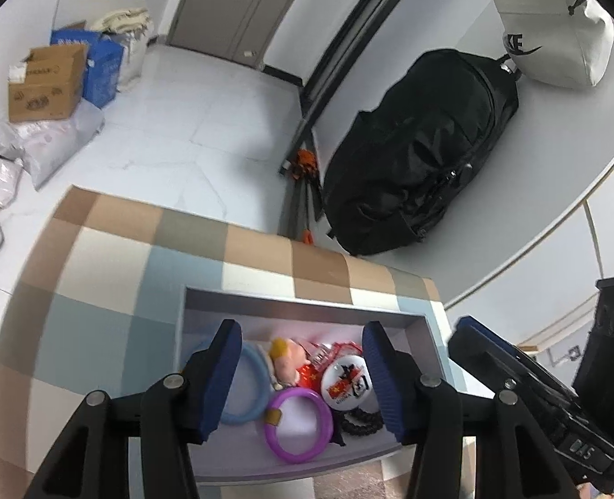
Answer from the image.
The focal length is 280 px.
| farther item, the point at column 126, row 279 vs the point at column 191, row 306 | the point at column 126, row 279 |
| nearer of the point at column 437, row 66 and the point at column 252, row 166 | the point at column 437, row 66 |
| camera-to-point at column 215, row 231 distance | 9 inches |
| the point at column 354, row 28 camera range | 53 inches |
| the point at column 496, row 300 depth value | 18 inches |
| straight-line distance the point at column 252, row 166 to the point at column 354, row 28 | 49 inches |
